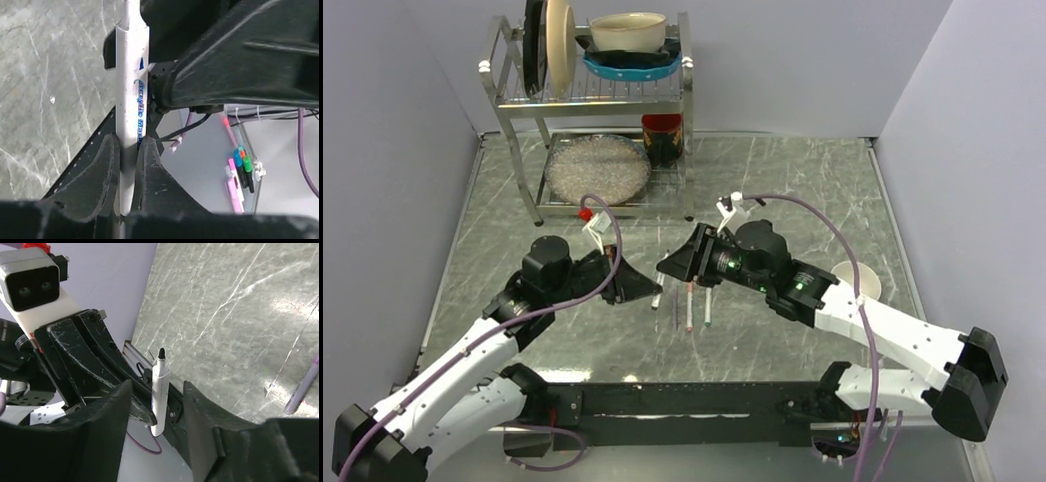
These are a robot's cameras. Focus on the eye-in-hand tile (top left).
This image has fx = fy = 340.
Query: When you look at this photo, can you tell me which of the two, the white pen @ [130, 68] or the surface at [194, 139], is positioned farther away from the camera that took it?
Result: The surface at [194, 139].
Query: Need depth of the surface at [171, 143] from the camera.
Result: 61 cm.
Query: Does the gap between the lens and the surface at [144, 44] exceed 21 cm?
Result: No.
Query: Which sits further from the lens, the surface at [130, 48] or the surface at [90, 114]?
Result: The surface at [90, 114].
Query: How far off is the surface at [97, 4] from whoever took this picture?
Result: 49 cm.
